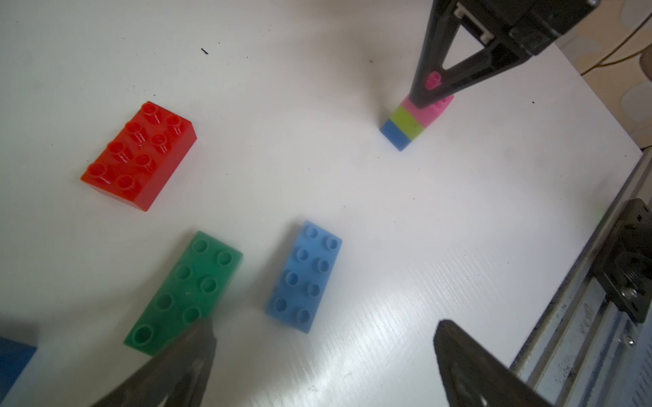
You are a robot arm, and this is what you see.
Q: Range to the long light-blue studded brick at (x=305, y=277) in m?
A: 0.153 meters
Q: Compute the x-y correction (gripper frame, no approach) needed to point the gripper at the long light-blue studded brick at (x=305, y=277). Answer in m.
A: 0.013 meters left / 0.023 meters down
